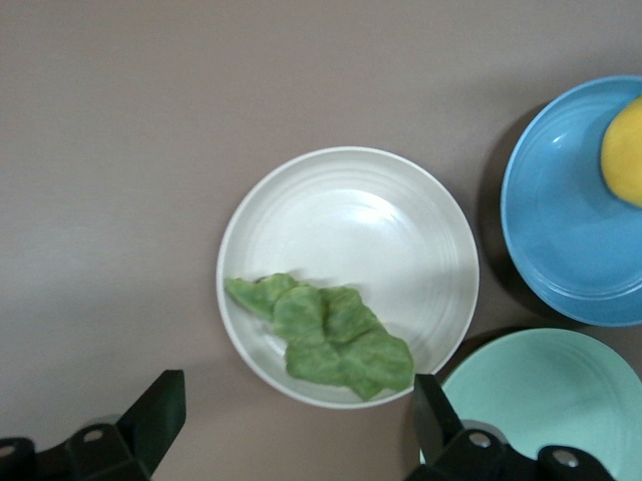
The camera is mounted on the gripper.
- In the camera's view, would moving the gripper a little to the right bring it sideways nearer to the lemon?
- Yes
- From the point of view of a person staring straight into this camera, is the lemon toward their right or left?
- Left
